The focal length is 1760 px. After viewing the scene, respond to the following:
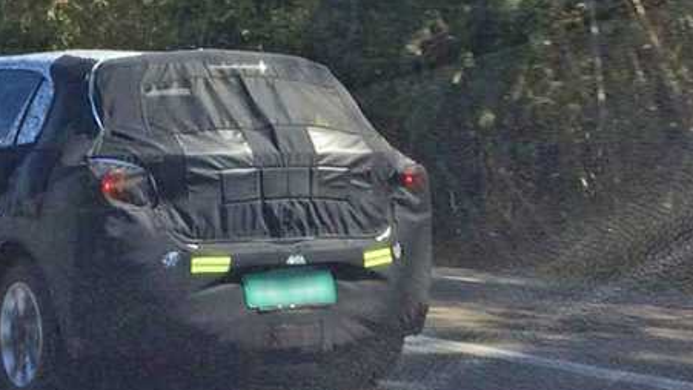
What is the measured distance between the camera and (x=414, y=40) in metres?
15.9

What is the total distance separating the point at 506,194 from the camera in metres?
16.1

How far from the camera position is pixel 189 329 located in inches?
299

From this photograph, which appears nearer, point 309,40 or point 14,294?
point 14,294

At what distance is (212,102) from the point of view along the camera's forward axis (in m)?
8.19

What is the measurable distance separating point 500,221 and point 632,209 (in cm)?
153

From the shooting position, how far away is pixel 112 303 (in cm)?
755

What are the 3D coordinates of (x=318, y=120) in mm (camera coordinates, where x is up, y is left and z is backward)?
(353, 131, -8366)

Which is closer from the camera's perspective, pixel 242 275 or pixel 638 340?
pixel 242 275

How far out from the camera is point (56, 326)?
25.6ft

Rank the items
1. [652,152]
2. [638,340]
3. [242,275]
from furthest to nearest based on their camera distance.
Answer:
1. [652,152]
2. [638,340]
3. [242,275]

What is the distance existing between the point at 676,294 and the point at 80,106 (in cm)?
591

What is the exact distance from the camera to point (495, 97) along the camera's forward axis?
15441mm

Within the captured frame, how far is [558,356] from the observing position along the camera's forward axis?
31.6 feet

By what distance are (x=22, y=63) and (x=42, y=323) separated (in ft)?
5.06

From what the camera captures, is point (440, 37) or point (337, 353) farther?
point (440, 37)

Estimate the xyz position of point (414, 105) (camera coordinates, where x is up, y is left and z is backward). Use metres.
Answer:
(0.81, -0.61, -15.99)

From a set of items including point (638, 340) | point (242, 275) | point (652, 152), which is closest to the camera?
point (242, 275)

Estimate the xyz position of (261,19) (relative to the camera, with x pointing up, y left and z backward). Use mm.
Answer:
(1868, 897, -18726)

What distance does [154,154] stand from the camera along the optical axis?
25.4 ft

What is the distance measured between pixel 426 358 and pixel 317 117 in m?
1.82

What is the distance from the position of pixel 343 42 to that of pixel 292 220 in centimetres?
914

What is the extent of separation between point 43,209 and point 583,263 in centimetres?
727
